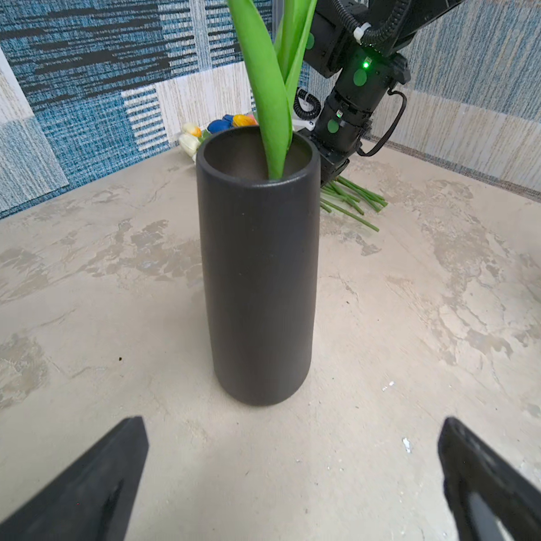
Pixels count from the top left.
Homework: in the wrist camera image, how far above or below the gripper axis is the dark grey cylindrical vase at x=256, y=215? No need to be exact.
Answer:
38 millimetres up
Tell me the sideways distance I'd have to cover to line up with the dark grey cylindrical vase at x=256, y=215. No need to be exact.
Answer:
15 millimetres left
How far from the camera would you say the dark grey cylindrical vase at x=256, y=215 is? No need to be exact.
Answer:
154 millimetres
